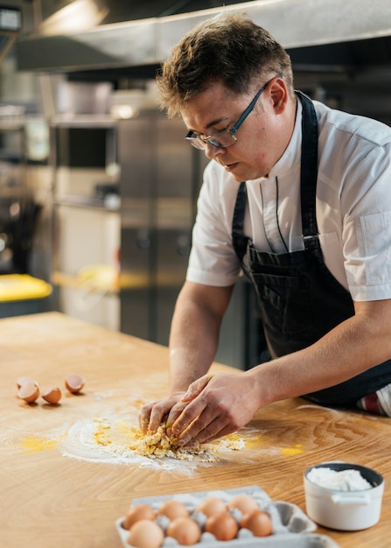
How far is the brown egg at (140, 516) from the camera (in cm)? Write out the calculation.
Endpoints: (122, 523), (154, 510)
Real span ≈ 5.5 cm
Apparent span = √((154 - 122)² + (523 - 510)²) = 35 px
Focal length ≈ 770 px
Distance from the camera = focal length · real span / apparent span = 770 · 5.5 / 35 = 121.0 cm
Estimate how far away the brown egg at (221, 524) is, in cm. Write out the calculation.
Endpoints: (205, 527), (238, 527)
Real span ≈ 5.2 cm
Apparent span = 238 - 205 = 33 px
Distance from the camera = focal length · real span / apparent span = 770 · 5.2 / 33 = 121.3 cm
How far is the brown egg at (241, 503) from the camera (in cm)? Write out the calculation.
Endpoints: (227, 506), (258, 506)
Real span ≈ 5.0 cm
Apparent span = 258 - 227 = 31 px
Distance from the camera = focal length · real span / apparent span = 770 · 5.0 / 31 = 124.2 cm
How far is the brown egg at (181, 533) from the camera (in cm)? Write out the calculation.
Endpoints: (166, 532), (200, 531)
Real span ≈ 5.3 cm
Apparent span = √((200 - 166)² + (532 - 531)²) = 34 px
Distance from the camera = focal length · real span / apparent span = 770 · 5.3 / 34 = 120.0 cm
